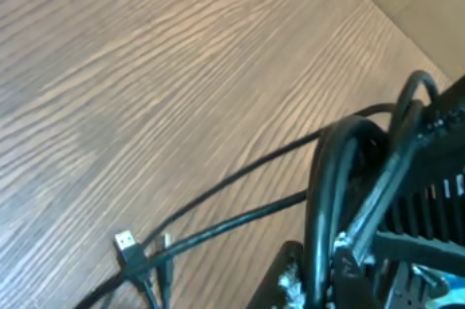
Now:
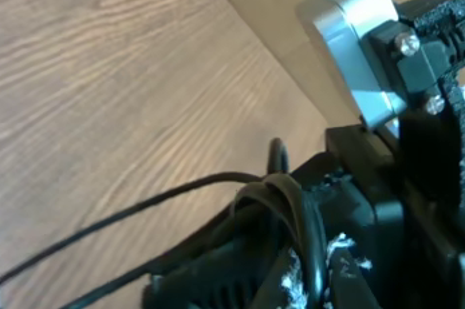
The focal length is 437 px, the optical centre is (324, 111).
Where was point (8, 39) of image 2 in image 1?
[149, 17]
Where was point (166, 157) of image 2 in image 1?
[293, 117]
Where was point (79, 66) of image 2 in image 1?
[209, 36]
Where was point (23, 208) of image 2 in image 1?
[178, 165]
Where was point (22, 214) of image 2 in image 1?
[177, 170]
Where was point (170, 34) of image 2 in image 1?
[285, 0]
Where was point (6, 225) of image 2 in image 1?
[166, 180]
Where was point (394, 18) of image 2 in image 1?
out of view
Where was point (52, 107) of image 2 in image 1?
[191, 75]
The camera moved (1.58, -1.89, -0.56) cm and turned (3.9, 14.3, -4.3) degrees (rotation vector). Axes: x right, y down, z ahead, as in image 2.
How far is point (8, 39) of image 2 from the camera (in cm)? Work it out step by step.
Match in image 1: (149, 17)
Lens distortion: small
Corrected for the turn = (149, 17) rotated by (-3.9, -14.3, 4.3) degrees = (17, 18)
Parallax in y = 18 - 39 = -21 px
Pixels from centre = 18 - 111 = -93 px
Depth = (focal length · move down - pixels from centre · move ahead) / parallax = (437 · (-1.89) - (-93) · (-0.56)) / (-21) = (-825.93 - 52.08) / (-21) = -878.01 / (-21) = 41.8 cm
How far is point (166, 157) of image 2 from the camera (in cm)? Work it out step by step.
Match in image 1: (293, 117)
Lens distortion: small
Corrected for the turn = (293, 117) rotated by (-3.9, -14.3, 4.3) degrees = (177, 141)
Parallax in y = 141 - 157 = -16 px
Pixels from centre = 141 - 111 = 30 px
Depth = (focal length · move down - pixels from centre · move ahead) / parallax = (437 · (-1.89) - 30 · (-0.56)) / (-16) = (-825.93 - (-16.8)) / (-16) = -809.13 / (-16) = 50.6 cm
